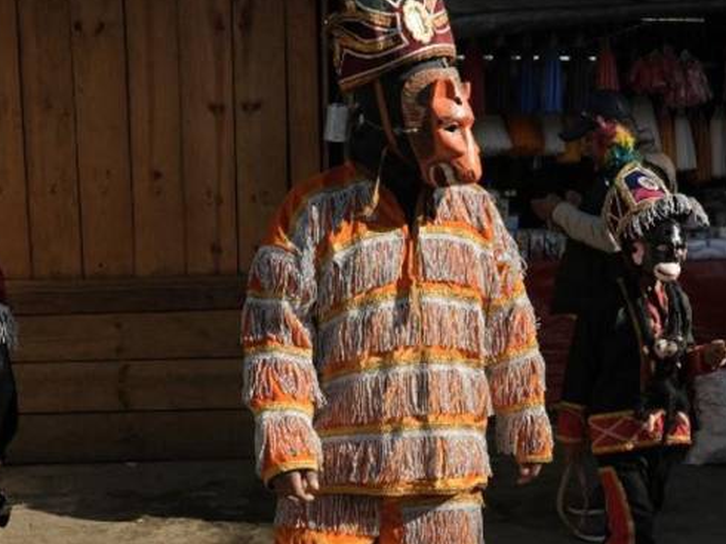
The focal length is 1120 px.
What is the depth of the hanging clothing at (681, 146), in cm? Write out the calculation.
Edge pixels: (679, 113), (685, 171)
True size ~ 34.8 cm
Apparent size = sqrt((685 - 679)**2 + (171 - 113)**2) = 58 px
Distance = focal length * true size / apparent size = 1120 * 34.8 / 58 = 672.0 cm
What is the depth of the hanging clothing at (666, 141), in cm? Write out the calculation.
Edge pixels: (667, 111), (672, 168)
True size ~ 33.9 cm
Apparent size = sqrt((672 - 667)**2 + (168 - 111)**2) = 57 px
Distance = focal length * true size / apparent size = 1120 * 33.9 / 57 = 666.1 cm
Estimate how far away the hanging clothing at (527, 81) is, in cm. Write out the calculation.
Edge pixels: (529, 55), (526, 115)
True size ~ 34.2 cm
Apparent size = sqrt((529 - 526)**2 + (115 - 55)**2) = 60 px
Distance = focal length * true size / apparent size = 1120 * 34.2 / 60 = 638.4 cm
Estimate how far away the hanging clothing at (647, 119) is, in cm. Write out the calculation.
Edge pixels: (638, 95), (654, 150)
True size ~ 33.5 cm
Apparent size = sqrt((654 - 638)**2 + (150 - 95)**2) = 57 px
Distance = focal length * true size / apparent size = 1120 * 33.5 / 57 = 658.2 cm
